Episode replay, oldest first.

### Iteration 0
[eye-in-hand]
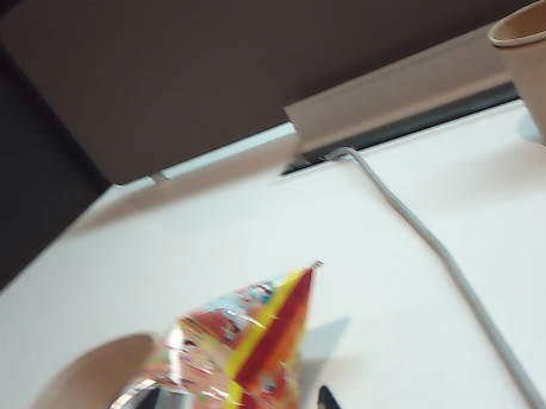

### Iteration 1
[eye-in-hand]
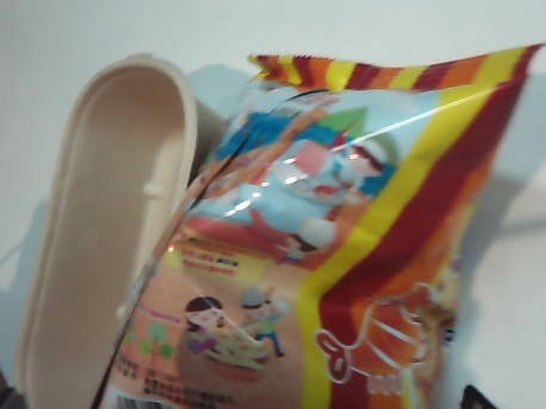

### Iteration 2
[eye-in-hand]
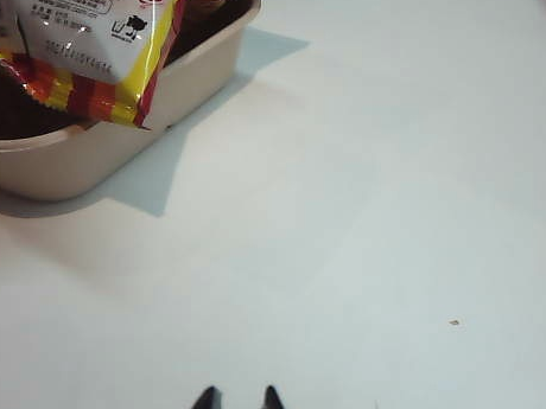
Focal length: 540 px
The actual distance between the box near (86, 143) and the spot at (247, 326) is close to 100 millimeters.
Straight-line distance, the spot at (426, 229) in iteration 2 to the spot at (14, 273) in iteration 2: 178 millimeters.
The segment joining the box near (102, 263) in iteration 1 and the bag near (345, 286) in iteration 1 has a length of 194 millimeters.
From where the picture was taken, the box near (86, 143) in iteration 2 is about 226 millimeters away.
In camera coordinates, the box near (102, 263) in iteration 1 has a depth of 292 millimeters.
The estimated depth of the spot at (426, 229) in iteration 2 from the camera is 245 millimeters.
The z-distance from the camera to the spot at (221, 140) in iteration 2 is 290 millimeters.
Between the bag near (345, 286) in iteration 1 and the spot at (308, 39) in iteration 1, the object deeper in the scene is the spot at (308, 39) in iteration 1.
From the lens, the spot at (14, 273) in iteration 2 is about 229 millimeters away.
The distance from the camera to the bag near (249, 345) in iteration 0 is 321 millimeters.
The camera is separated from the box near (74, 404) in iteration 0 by 425 millimeters.
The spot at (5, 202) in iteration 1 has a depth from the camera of 493 millimeters.
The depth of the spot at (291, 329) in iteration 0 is 332 millimeters.
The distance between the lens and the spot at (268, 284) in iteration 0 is 336 millimeters.
